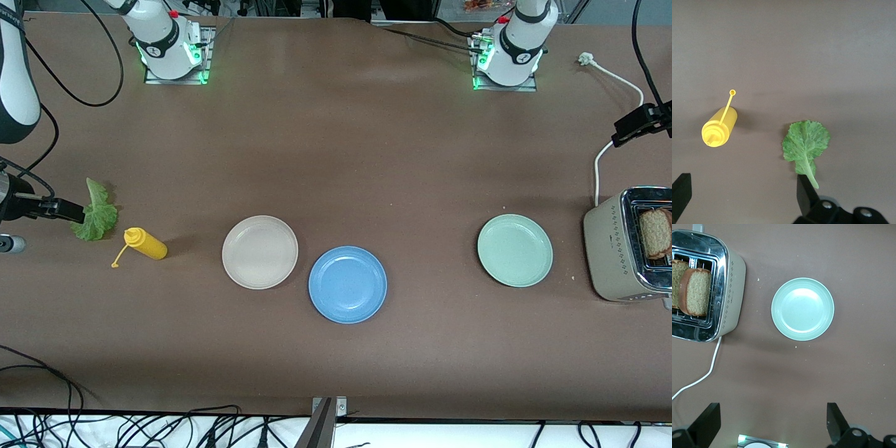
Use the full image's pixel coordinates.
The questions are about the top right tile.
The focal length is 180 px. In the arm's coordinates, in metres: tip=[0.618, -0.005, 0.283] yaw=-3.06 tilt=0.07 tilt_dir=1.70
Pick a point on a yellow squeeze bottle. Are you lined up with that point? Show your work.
Yellow squeeze bottle: at (719, 128)
Going straight down, the gripper lands at: (751, 115)
Gap right in the image ≈ -0.049 m
Gap up in the image ≈ 0.009 m, ignoring height (the point only appears below the landing spot because of the viewpoint)
Image right, in the arm's axes = (cos(yaw), sin(yaw)) = (cos(-3.06), sin(-3.06)) = (-0.997, -0.082)
Image up, in the arm's axes = (-sin(yaw), cos(yaw)) = (0.082, -0.997)
Move = gap right × image right + gap up × image up = -0.049 × (-0.997, -0.082) + 0.009 × (0.082, -0.997) = (0.050, -0.005) m
Target = tip + move = (0.618, -0.005) + (0.050, -0.005) = (0.668, -0.010) m
Length of the move = √(0.050² + (-0.005)²) = 0.050 m
Lined up (within 0.02 m)? 0.050 ≥ 0.02, so no
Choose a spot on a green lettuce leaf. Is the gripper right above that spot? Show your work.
Green lettuce leaf: at (805, 142)
Going straight down, the gripper lands at: (751, 115)
Gap right in the image ≈ 0.131 m
Gap up in the image ≈ -0.065 m
Image right, in the arm's axes = (cos(yaw), sin(yaw)) = (cos(-3.06), sin(-3.06)) = (-0.997, -0.082)
Image up, in the arm's axes = (-sin(yaw), cos(yaw)) = (0.082, -0.997)
Move = gap right × image right + gap up × image up = 0.131 × (-0.997, -0.082) + (-0.065) × (0.082, -0.997) = (-0.136, 0.054) m
Target = tip + move = (0.618, -0.005) + (-0.136, 0.054) = (0.482, 0.049) m
Length of the move = √((-0.136)² + 0.054²) = 0.146 m
Lined up (within 0.02 m)? 0.146 ≥ 0.02, so no
